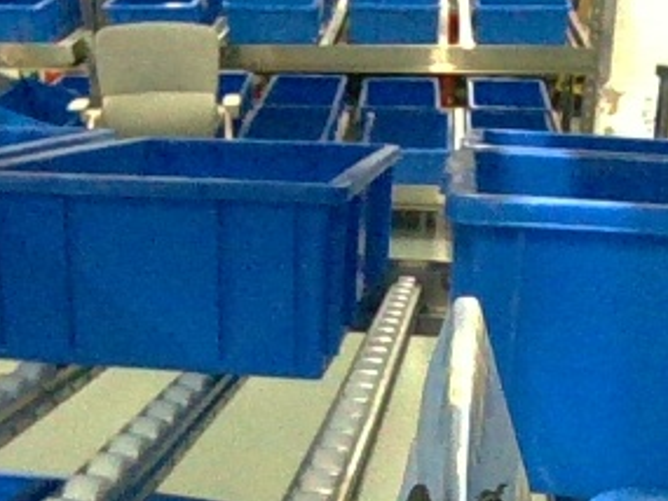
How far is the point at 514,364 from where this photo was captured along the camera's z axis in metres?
0.51

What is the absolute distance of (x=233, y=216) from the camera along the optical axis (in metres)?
0.78

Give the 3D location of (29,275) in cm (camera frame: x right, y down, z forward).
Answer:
(-26.1, 2.2, 82.0)

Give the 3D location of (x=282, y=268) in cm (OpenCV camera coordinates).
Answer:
(-4.2, 1.5, 78.2)

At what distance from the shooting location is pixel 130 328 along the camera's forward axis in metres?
0.81

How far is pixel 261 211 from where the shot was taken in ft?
2.54

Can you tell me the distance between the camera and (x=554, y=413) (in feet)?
1.69

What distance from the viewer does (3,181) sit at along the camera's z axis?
79.5cm

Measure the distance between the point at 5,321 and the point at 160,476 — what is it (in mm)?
245

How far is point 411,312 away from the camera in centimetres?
105.5

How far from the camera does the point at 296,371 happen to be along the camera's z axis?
0.81m

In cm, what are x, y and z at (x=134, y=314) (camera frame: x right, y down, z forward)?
(-17.0, 5.6, 81.2)

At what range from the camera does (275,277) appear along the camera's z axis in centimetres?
78.5
